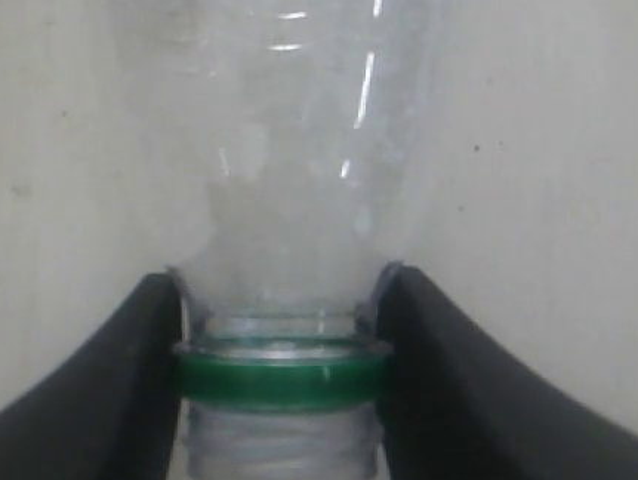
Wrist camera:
Locate a bottle with one point. (x=279, y=135)
